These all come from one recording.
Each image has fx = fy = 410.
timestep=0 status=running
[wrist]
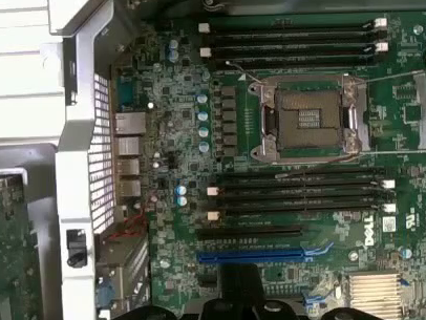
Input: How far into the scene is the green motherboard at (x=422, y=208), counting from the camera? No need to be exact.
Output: 14in
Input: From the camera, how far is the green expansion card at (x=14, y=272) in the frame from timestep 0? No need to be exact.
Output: 13in
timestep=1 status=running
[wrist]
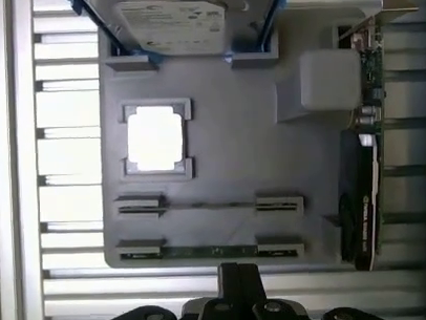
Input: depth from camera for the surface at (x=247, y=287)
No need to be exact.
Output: 5in
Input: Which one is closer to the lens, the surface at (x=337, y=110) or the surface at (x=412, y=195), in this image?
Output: The surface at (x=337, y=110)
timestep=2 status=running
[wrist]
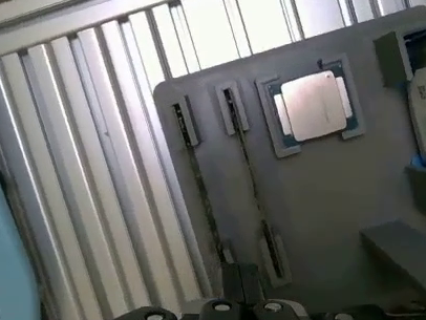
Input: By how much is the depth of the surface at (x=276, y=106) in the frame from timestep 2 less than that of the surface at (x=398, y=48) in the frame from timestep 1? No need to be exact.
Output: 2in
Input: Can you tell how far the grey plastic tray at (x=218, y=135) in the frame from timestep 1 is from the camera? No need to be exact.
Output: 13in
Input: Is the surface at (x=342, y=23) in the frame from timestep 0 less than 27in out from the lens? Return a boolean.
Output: True
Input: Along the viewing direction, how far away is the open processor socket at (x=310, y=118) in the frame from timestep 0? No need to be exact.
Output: 14in
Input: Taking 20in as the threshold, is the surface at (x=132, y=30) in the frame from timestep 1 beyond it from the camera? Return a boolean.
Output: False
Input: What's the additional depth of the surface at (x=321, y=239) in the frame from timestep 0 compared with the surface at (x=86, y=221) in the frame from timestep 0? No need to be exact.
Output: 6in
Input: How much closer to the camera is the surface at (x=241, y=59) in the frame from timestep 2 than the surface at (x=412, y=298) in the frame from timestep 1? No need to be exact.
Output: 2in
